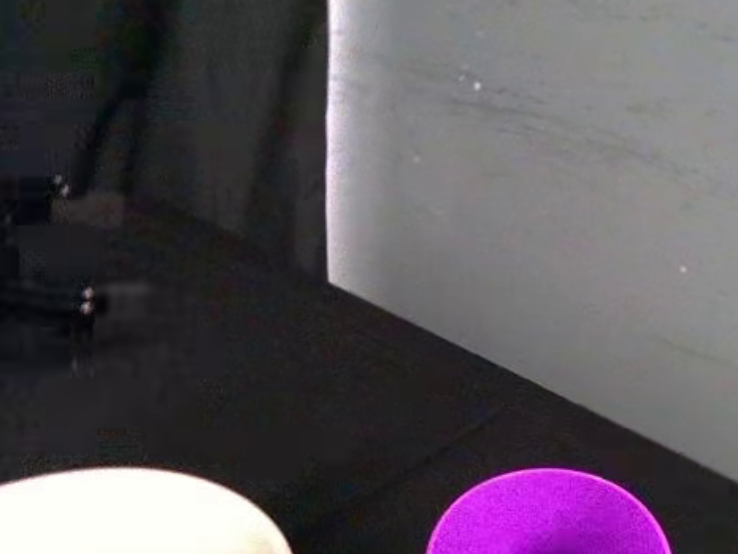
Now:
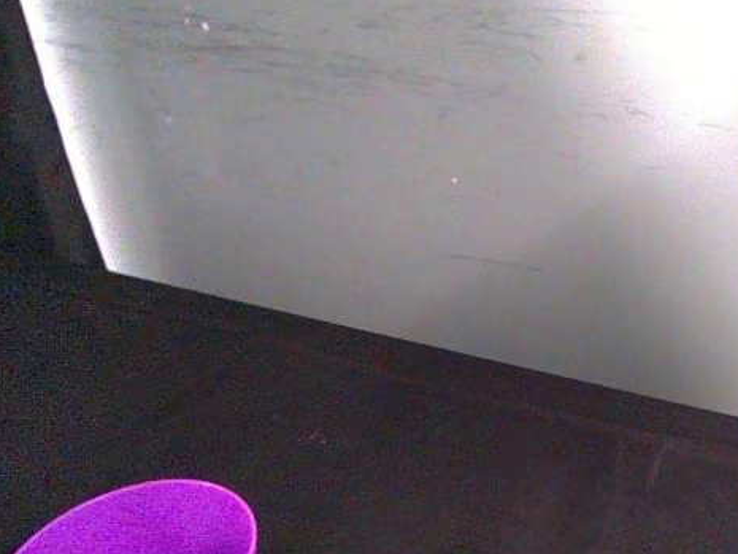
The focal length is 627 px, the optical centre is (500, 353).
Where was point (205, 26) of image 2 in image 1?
[477, 85]
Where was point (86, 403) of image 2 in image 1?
[357, 432]
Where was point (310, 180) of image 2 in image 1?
[535, 238]
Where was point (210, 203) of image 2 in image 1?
[433, 240]
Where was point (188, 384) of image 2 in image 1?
[445, 435]
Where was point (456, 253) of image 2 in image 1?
[664, 338]
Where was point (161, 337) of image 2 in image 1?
[416, 378]
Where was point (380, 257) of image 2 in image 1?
[584, 325]
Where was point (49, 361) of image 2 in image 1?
[323, 380]
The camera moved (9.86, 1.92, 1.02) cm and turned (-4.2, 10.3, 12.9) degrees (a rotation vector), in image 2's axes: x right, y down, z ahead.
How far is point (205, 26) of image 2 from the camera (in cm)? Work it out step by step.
Same point in image 1: (477, 85)
Lens distortion: small
With the camera's turn undone = (477, 85) rotated by (4.2, -10.3, -12.9) degrees = (291, 45)
Shift in x = 291 − 205 = 86 px
Pixels from centre = 291 − 500 = -209 px
Depth = (focal length × move right − pixels from centre × move ahead) ÷ shift = (627 × 9.86 − (-209) × 1.02) ÷ 86 = (6182.22 − (-213.18)) ÷ 86 = 6395.4 ÷ 86 = 74.4 cm
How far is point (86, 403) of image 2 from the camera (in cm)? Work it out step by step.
Same point in image 1: (357, 432)
Lens distortion: small
With the camera's turn undone = (357, 432) rotated by (4.2, -10.3, -12.9) degrees = (252, 433)
Shift in x = 252 − 86 = 166 px
Pixels from centre = 252 − 500 = -248 px
Depth = (focal length × move right − pixels from centre × move ahead) ÷ shift = (627 × 9.86 − (-248) × 1.02) ÷ 166 = (6182.22 − (-252.96)) ÷ 166 = 6435.18 ÷ 166 = 38.8 cm
